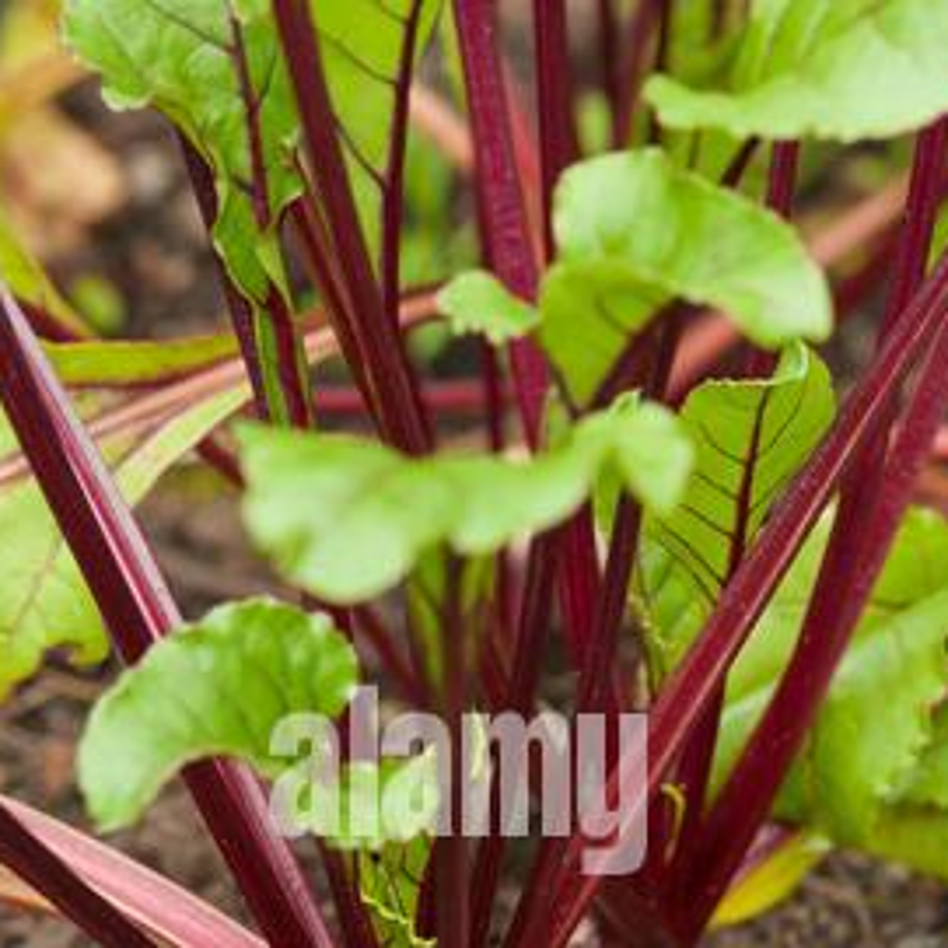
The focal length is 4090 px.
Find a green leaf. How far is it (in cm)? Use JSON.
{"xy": [439, 498], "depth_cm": 58.5}
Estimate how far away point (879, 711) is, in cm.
80.9
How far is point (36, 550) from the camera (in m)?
0.79
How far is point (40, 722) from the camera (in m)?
1.00
